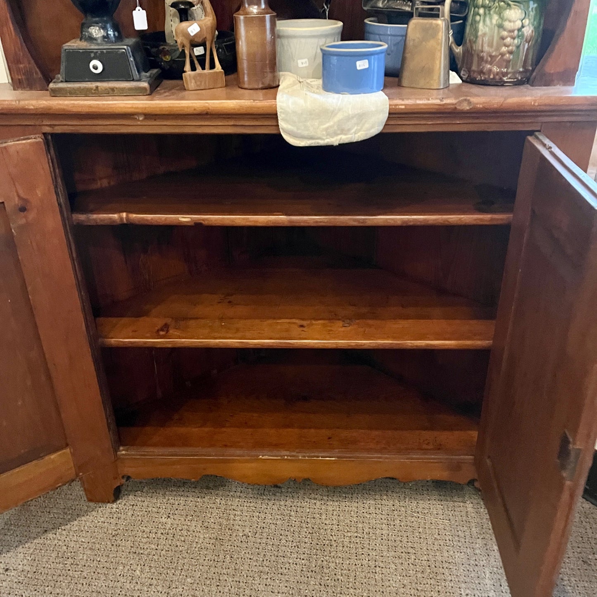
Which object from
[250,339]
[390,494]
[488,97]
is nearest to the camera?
[488,97]

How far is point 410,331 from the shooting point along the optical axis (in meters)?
1.20

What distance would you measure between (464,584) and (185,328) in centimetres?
83

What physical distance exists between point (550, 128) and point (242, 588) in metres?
1.11

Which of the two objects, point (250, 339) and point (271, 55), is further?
point (250, 339)

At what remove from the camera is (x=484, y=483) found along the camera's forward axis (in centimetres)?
124

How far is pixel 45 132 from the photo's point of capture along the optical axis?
0.99 meters

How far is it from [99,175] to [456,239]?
856 mm

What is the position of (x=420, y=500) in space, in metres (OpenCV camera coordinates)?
(0.31, 0.51, 1.38)

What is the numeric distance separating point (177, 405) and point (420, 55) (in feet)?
3.48

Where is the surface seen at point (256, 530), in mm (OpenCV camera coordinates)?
(-100, 558, 1310)

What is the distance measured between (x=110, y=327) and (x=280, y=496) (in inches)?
23.9

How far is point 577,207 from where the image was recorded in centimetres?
75

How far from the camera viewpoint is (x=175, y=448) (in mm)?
1340

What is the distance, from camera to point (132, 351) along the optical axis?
4.78ft

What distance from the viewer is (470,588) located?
1.16 meters

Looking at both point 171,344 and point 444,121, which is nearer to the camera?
point 444,121

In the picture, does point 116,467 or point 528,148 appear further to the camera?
point 116,467

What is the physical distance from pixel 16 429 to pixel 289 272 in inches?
29.2

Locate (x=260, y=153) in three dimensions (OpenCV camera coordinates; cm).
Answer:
(-10, -39, 146)

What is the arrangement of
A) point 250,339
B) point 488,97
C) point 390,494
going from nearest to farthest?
point 488,97 → point 250,339 → point 390,494

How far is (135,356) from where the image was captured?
1471 mm

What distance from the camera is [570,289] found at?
30.5 inches
